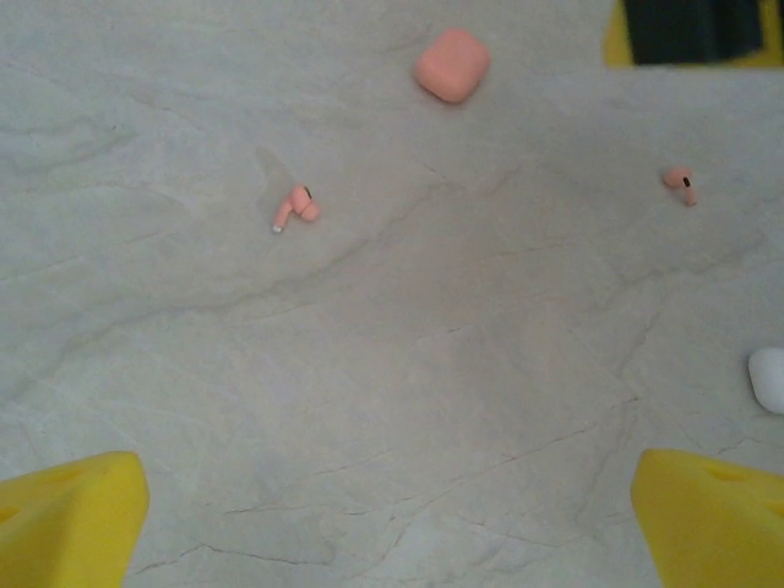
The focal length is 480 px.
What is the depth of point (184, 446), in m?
0.236
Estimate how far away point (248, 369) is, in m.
0.256
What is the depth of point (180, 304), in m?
0.260
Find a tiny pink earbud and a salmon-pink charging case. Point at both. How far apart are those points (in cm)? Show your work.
Tiny pink earbud: at (676, 178), depth ≈ 36.9 cm
Salmon-pink charging case: at (450, 70), depth ≈ 34.4 cm
Offset across the image ≈ 19.3 cm
Depth offset = 36.9 − 34.4 = 2.5 cm
Straight-line distance = √(offset across the image² + depth offset²) = √(19.3² + 2.5²) = 19.5 cm
